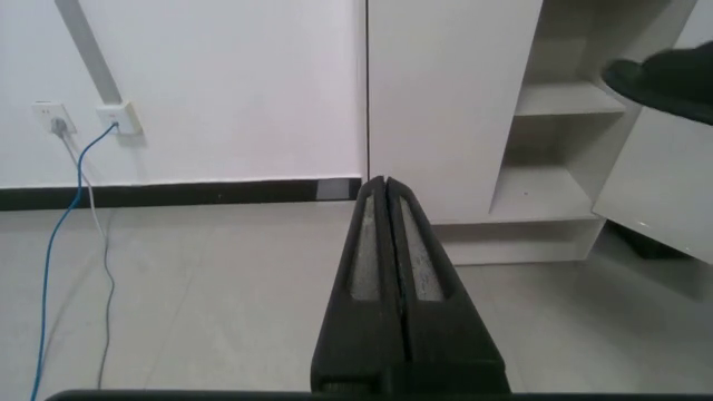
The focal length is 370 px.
### What's the spatial distance between the floor near (201, 301) and point (638, 319), in mm? Roughly is fine. Tell me briefly.
They're about 789 mm apart.

### What's the spatial distance between point (259, 305) and point (193, 325), in mm? Roughly is fine. Tell me briefly.
They're about 116 mm apart.

### What's the spatial distance between point (42, 354) and point (443, 144), in mm? Roughly is fine. Tell me briefly.
They're about 747 mm apart.

### What's the spatial distance between point (591, 320) and point (625, 345), in mm? Roughly is fine. Tell me briefly.
They're about 59 mm apart.

### Which one is less deep in the scene, point (443, 144) or the floor near (201, 301)? Tell me briefly.
Point (443, 144), I think.

### Guess how far point (638, 319) is from the lens. (Unit: mm) Roughly is fine. Tell me briefly.
It's about 646 mm away.

### Please verify whether the lens is less than 390 mm from point (193, 325).
no

### Camera-to-point (42, 354) range, in mm? Roughly is fine. Tell me briefly.
613 mm, roughly.

